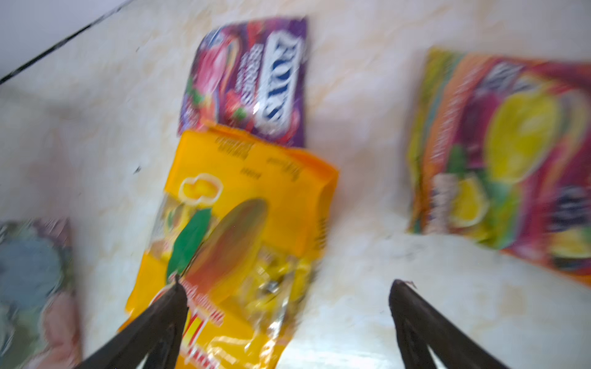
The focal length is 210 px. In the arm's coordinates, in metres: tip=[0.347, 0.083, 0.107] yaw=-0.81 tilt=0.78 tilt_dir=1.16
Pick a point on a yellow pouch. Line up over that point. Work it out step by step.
Yellow pouch: pixel (249, 197)
Where the gripper would land: (308, 274)
Offset right in the image ≈ -0.042 m
Offset up in the image ≈ 0.048 m
Image right, in the arm's axes = (cos(yaw), sin(yaw)) = (cos(-0.81), sin(-0.81)) = (0.689, -0.724)
Image up, in the arm's axes = (-sin(yaw), cos(yaw)) = (0.724, 0.689)
Move = offset right * image right + offset up * image up = -0.042 * (0.689, -0.724) + 0.048 * (0.724, 0.689) = (0.006, 0.063) m
Target = tip + move = (0.347, 0.083) + (0.006, 0.063) = (0.353, 0.146) m
Length of the move = sqrt(0.006^2 + 0.063^2) = 0.063 m
Lined up before moving (within 0.02 m)? 0.063 >= 0.02, so no
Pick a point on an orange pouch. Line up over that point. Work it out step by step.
Orange pouch: pixel (243, 228)
Where the gripper would land: (308, 274)
Offset right in the image ≈ -0.045 m
Offset up in the image ≈ 0.028 m
Image right, in the arm's axes = (cos(yaw), sin(yaw)) = (cos(-0.81), sin(-0.81)) = (0.689, -0.724)
Image up, in the arm's axes = (-sin(yaw), cos(yaw)) = (0.724, 0.689)
Move = offset right * image right + offset up * image up = -0.045 * (0.689, -0.724) + 0.028 * (0.724, 0.689) = (-0.011, 0.052) m
Target = tip + move = (0.347, 0.083) + (-0.011, 0.052) = (0.336, 0.135) m
Length of the move = sqrt((-0.011)^2 + 0.052^2) = 0.053 m
Lined up before moving (within 0.02 m)? 0.053 >= 0.02, so no
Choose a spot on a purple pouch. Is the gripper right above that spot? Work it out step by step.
Purple pouch: pixel (249, 80)
Where the gripper would land: (308, 274)
Offset right in the image ≈ -0.056 m
Offset up in the image ≈ 0.158 m
Image right, in the arm's axes = (cos(yaw), sin(yaw)) = (cos(-0.81), sin(-0.81)) = (0.689, -0.724)
Image up, in the arm's axes = (-sin(yaw), cos(yaw)) = (0.724, 0.689)
Move = offset right * image right + offset up * image up = -0.056 * (0.689, -0.724) + 0.158 * (0.724, 0.689) = (0.076, 0.149) m
Target = tip + move = (0.347, 0.083) + (0.076, 0.149) = (0.423, 0.232) m
Length of the move = sqrt(0.076^2 + 0.149^2) = 0.167 m
Lined up (within 0.02 m)? 0.167 >= 0.02, so no
